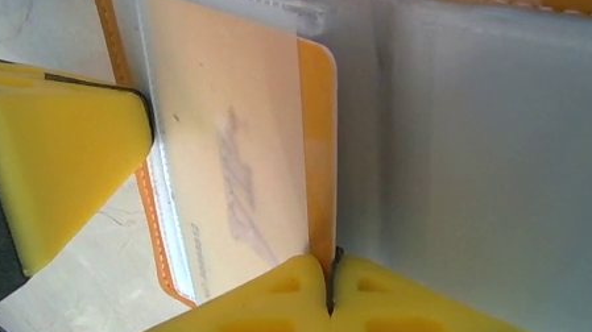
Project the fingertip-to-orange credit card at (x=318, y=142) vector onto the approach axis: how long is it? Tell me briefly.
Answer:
Approximately 0.8 cm.
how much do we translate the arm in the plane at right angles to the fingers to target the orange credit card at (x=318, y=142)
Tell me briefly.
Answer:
You'd go 0.2 cm left and 2.6 cm up.
